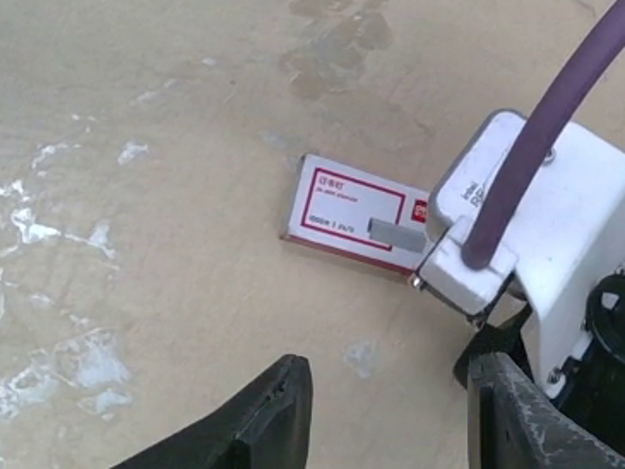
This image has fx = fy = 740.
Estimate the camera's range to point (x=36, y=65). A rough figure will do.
318 mm
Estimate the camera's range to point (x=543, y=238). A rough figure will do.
188 mm
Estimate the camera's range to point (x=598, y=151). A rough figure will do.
192 mm
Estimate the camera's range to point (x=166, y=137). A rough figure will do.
327 mm
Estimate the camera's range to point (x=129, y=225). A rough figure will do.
322 mm
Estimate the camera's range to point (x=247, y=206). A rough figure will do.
333 mm
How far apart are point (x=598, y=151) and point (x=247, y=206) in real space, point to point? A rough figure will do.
176 mm
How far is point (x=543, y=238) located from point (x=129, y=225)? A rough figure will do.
190 mm
